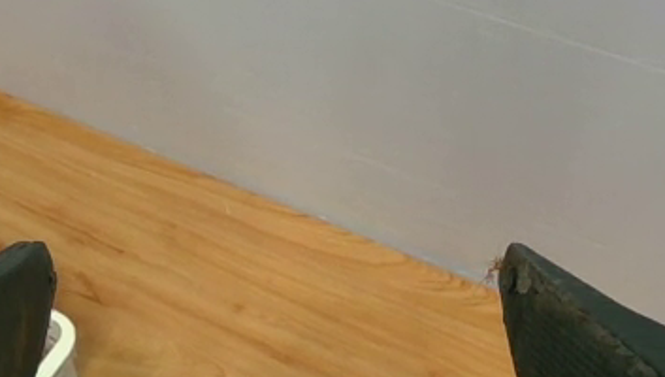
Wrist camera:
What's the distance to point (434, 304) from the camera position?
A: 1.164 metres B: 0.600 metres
B
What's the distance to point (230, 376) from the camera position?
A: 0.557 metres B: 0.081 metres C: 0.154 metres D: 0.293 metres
A
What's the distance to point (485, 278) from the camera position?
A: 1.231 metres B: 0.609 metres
B
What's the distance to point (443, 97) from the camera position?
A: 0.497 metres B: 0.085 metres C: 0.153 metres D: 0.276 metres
A
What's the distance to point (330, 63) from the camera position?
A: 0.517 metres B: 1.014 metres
A
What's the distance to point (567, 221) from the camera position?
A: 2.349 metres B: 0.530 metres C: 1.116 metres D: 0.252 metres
B
